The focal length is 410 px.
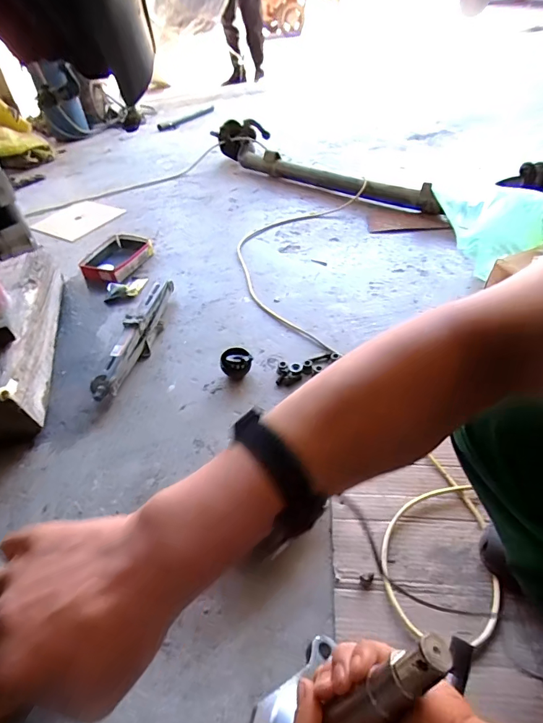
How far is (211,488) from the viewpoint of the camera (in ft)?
0.765

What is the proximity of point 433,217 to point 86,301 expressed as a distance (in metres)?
1.123

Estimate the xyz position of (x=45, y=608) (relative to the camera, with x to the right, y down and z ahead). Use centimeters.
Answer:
(-11.3, 12.4, 20.6)

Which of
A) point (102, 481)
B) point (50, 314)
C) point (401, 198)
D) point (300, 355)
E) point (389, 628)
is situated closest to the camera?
point (389, 628)

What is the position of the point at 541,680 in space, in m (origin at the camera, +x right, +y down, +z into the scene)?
(0.338, 0.399, 0.513)

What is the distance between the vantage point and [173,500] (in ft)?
0.769

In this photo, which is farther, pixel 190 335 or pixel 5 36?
pixel 190 335

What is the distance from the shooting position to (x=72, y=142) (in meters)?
2.167

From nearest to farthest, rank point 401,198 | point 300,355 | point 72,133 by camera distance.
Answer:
point 300,355 → point 401,198 → point 72,133

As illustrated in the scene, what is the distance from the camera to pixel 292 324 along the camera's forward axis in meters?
1.040

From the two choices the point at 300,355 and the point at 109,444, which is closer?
the point at 109,444

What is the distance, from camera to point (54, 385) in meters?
0.951

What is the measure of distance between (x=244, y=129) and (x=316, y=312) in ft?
3.637

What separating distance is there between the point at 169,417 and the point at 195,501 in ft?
2.153

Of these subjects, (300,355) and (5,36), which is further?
(300,355)

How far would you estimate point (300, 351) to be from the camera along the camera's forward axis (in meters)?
0.965

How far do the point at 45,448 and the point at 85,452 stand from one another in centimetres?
8.5

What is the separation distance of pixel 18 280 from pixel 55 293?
0.392ft

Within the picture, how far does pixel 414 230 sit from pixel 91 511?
3.943 ft

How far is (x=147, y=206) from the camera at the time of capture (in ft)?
5.184

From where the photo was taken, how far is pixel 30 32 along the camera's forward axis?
45.2 centimetres

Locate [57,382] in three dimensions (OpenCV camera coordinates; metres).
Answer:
(-0.501, 0.049, 0.960)

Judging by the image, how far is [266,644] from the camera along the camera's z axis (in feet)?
1.845
